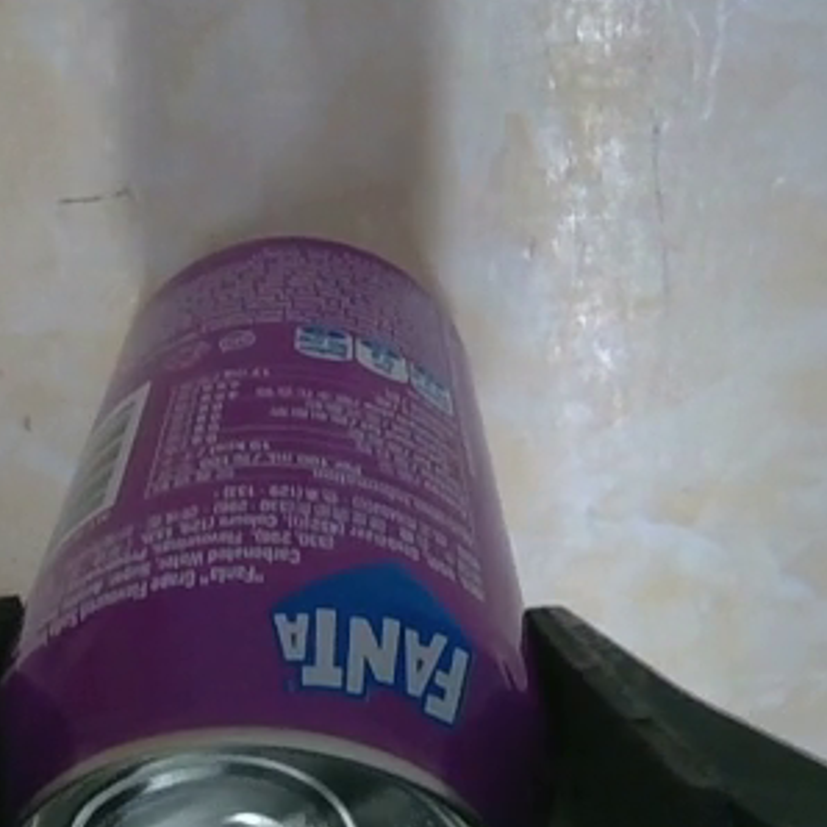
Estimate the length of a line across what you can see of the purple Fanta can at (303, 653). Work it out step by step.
True size ≈ 5.4 cm
Endpoints: (21, 649), (524, 657)
Size in pixels = √((524 - 21)² + (657 - 649)²) = 503 px
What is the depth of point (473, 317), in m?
0.199
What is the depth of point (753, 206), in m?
0.186
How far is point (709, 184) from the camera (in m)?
0.185
